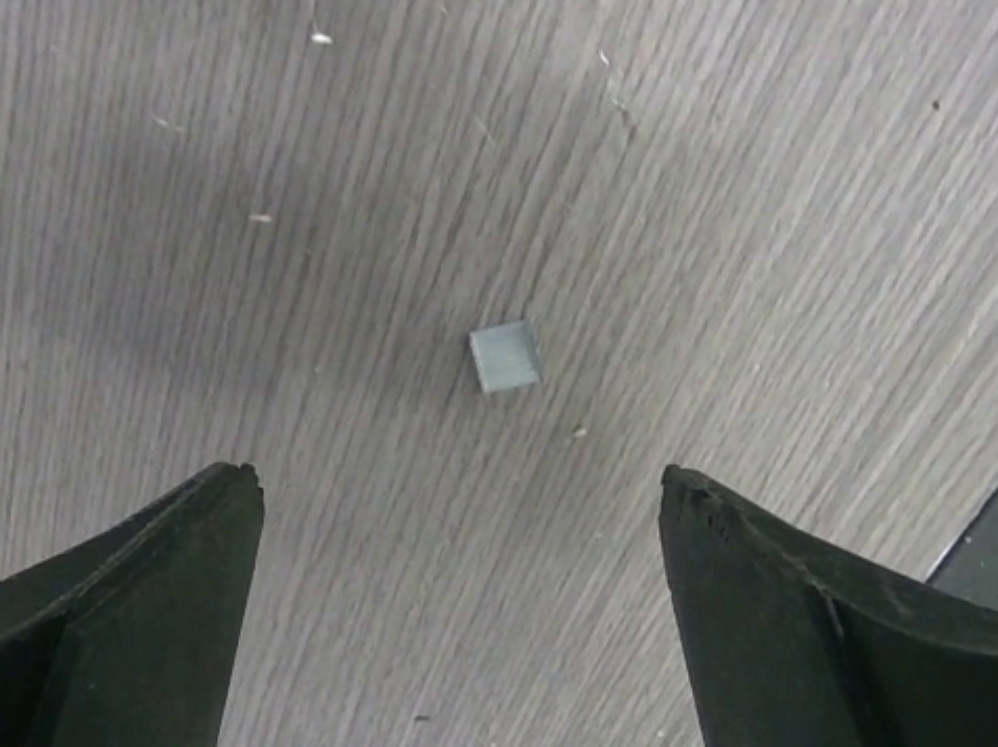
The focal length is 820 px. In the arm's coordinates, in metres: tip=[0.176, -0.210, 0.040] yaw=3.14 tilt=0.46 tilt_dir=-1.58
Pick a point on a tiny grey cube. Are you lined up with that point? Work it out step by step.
Tiny grey cube: pixel (505, 354)
Going straight down, the gripper lands at: (456, 413)
Error right in the picture ≈ 0.010 m
Error up in the picture ≈ 0.014 m
Picture right, in the arm's axes = (cos(yaw), sin(yaw)) = (cos(3.14), sin(3.14)) = (-1.000, 0.002)
Picture up, in the arm's axes = (-sin(yaw), cos(yaw)) = (-0.002, -1.000)
Move = error right * picture right + error up * picture up = 0.010 * (-1.000, 0.002) + 0.014 * (-0.002, -1.000) = (-0.010, -0.014) m
Target = tip + move = (0.176, -0.210) + (-0.010, -0.014) = (0.166, -0.224) m
Length of the move = sqrt((-0.010)^2 + (-0.014)^2) = 0.017 m
Lined up (within 0.02 m)? 0.017 < 0.02, so yes
